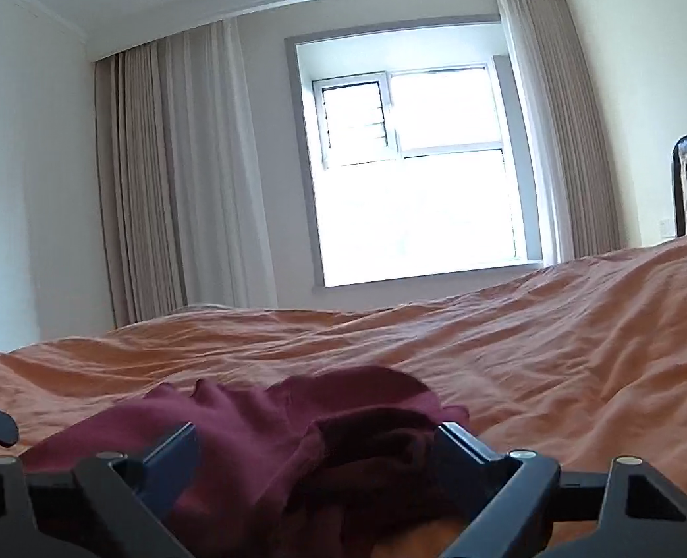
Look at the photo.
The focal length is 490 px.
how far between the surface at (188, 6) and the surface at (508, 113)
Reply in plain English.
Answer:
Just about 2.32m.
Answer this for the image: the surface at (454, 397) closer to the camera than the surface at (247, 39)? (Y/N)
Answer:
Y
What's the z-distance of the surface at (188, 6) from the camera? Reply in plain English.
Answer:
The camera is 2.82m from the surface at (188, 6).
